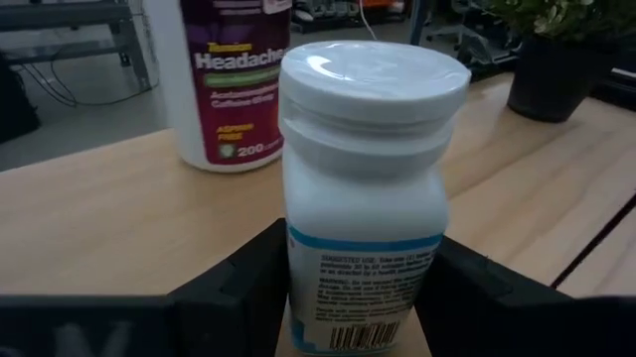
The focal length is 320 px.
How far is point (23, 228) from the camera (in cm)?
12.5
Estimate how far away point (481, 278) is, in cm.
6.7
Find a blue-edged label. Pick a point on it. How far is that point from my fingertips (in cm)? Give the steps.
Where the fingertips would meet: pixel (349, 237), depth ≈ 11.0 cm
Blue-edged label: pixel (366, 283), depth ≈ 7.5 cm
Forward = object depth - fingertip depth = 7.5 - 11.0 = -3.5 cm
Right of the fingertips ≈ 0.1 cm
Down from the fingertips ≈ 0.5 cm
Total distance = √(forward² + right² + down²) = √((-3.5)² + 0.1² + 0.5²) = 3.5 cm
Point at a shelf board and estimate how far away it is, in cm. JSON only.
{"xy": [99, 214], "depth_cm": 13.4}
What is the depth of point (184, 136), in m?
0.159
